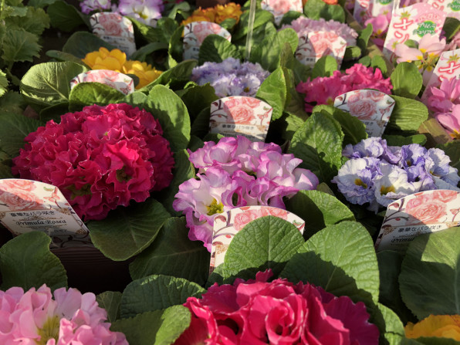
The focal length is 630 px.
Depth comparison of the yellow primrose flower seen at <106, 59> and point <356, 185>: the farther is the yellow primrose flower seen at <106, 59>.
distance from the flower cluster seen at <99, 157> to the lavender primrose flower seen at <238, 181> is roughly eleven centimetres
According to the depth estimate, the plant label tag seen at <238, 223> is forty-three centimetres from the camera.
